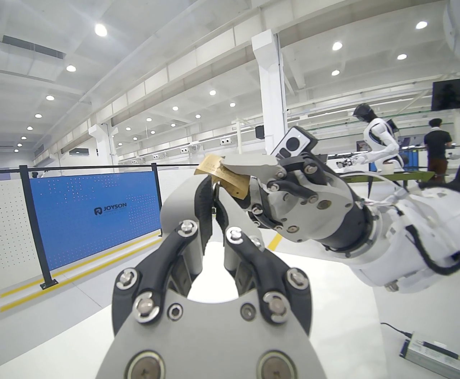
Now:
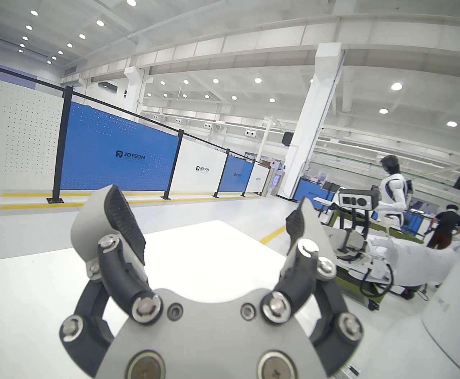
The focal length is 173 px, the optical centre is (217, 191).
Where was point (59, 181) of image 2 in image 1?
[46, 263]
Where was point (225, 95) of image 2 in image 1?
[189, 117]
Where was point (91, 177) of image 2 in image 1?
[78, 245]
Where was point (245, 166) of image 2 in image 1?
hidden
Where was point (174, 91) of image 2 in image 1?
[142, 132]
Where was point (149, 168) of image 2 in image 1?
[136, 213]
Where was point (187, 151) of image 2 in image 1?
[168, 182]
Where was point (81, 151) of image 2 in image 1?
[58, 224]
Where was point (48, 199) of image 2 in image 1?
[41, 285]
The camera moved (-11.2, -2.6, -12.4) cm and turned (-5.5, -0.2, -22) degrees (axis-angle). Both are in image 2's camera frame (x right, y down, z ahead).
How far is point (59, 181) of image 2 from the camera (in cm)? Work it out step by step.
Same point in image 1: (46, 263)
Lens distortion: too large to triangulate
Depth ≈ 168.9 cm
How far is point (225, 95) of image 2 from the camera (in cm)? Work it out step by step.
Same point in image 1: (189, 117)
Lens distortion: small
With the camera's turn undone = (189, 117) rotated by (5.5, 0.2, 22) degrees = (223, 91)
Disparity in y = 91 − 95 = -4 px, too small to triangulate
Depth ≈ 664.6 cm
